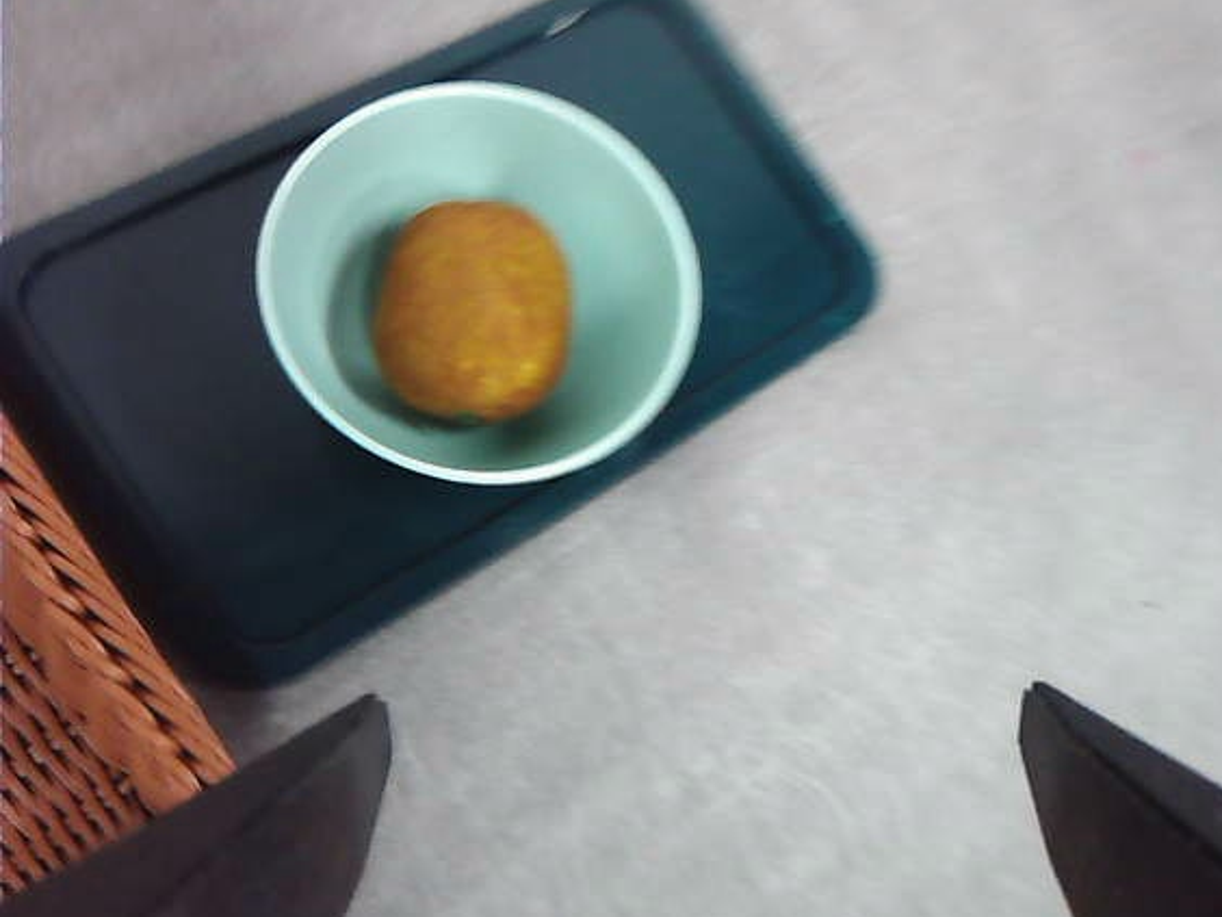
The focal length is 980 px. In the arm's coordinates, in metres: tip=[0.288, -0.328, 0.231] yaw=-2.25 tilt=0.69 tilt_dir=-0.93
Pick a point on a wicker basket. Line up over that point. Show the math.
Wicker basket: pixel (66, 699)
Going straight down, the gripper lands at: (588, 760)
Error right in the image ≈ -0.145 m
Error up in the image ≈ 0.015 m
Image right, in the arm's axes = (cos(yaw), sin(yaw)) = (cos(-2.25), sin(-2.25)) = (-0.628, -0.778)
Image up, in the arm's axes = (-sin(yaw), cos(yaw)) = (0.778, -0.628)
Move = error right × image right + error up × image up = -0.145 × (-0.628, -0.778) + 0.015 × (0.778, -0.628) = (0.103, 0.103) m
Target = tip + move = (0.288, -0.328) + (0.103, 0.103) = (0.391, -0.225) m
Distance to move = √(0.103² + 0.103²) = 0.146 m
Lined up already (within 0.02 m)? 0.146 ≥ 0.02, so no
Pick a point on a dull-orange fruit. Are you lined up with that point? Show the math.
Dull-orange fruit: pixel (473, 313)
Going straight down, the gripper lands at: (588, 760)
Error right in the image ≈ -0.042 m
Error up in the image ≈ 0.125 m
Image right, in the arm's axes = (cos(yaw), sin(yaw)) = (cos(-2.25), sin(-2.25)) = (-0.628, -0.778)
Image up, in the arm's axes = (-sin(yaw), cos(yaw)) = (0.778, -0.628)
Move = error right × image right + error up × image up = -0.042 × (-0.628, -0.778) + 0.125 × (0.778, -0.628) = (0.124, -0.046) m
Target = tip + move = (0.288, -0.328) + (0.124, -0.046) = (0.412, -0.374) m
Distance to move = √(0.124² + (-0.046)²) = 0.132 m
Lined up (within 0.02 m)? 0.132 ≥ 0.02, so no
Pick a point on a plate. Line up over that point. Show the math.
Plate: pixel (131, 393)
Going straight down, the gripper lands at: (588, 760)
Error right in the image ≈ -0.145 m
Error up in the image ≈ 0.108 m
Image right, in the arm's axes = (cos(yaw), sin(yaw)) = (cos(-2.25), sin(-2.25)) = (-0.628, -0.778)
Image up, in the arm's axes = (-sin(yaw), cos(yaw)) = (0.778, -0.628)
Move = error right × image right + error up × image up = -0.145 × (-0.628, -0.778) + 0.108 × (0.778, -0.628) = (0.175, 0.045) m
Target = tip + move = (0.288, -0.328) + (0.175, 0.045) = (0.463, -0.283) m
Distance to move = √(0.175² + 0.045²) = 0.181 m
Lined up already (within 0.02 m)? 0.181 ≥ 0.02, so no
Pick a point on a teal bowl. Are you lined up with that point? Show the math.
Teal bowl: pixel (625, 239)
Going straight down, the gripper lands at: (588, 760)
Error right in the image ≈ 0.003 m
Error up in the image ≈ 0.160 m
Image right, in the arm's axes = (cos(yaw), sin(yaw)) = (cos(-2.25), sin(-2.25)) = (-0.628, -0.778)
Image up, in the arm's axes = (-sin(yaw), cos(yaw)) = (0.778, -0.628)
Move = error right × image right + error up × image up = 0.003 × (-0.628, -0.778) + 0.160 × (0.778, -0.628) = (0.123, -0.103) m
Target = tip + move = (0.288, -0.328) + (0.123, -0.103) = (0.411, -0.431) m
Distance to move = √(0.123² + (-0.103)²) = 0.160 m
Lined up (within 0.02 m)? 0.160 ≥ 0.02, so no
